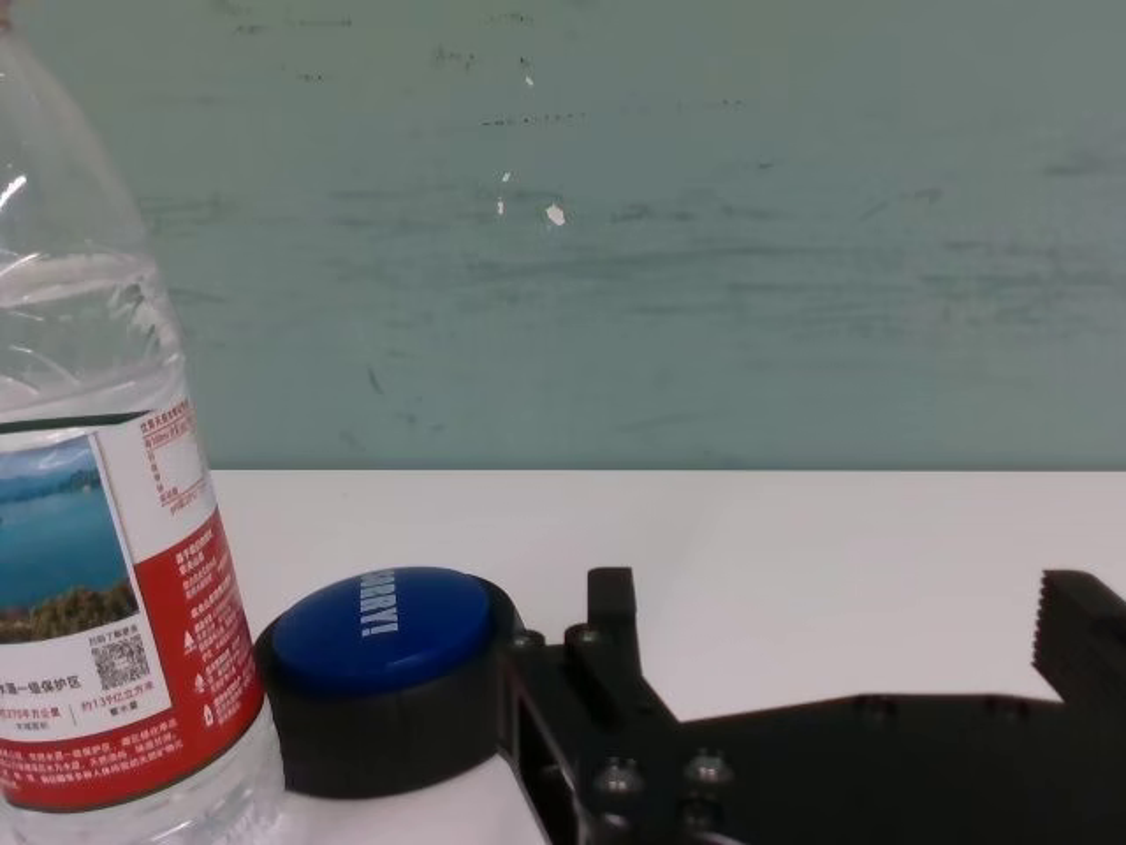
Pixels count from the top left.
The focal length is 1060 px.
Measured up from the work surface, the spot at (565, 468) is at 0 mm.
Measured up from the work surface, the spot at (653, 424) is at 22 mm.
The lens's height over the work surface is 186 mm.
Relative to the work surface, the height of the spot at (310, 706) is 30 mm.
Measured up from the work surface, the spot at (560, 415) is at 27 mm.
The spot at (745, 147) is 145 mm above the work surface.
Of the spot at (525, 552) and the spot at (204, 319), the spot at (525, 552) is lower.
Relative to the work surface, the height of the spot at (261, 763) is 28 mm.
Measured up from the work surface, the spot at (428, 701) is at 27 mm.
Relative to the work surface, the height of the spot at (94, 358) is 139 mm.
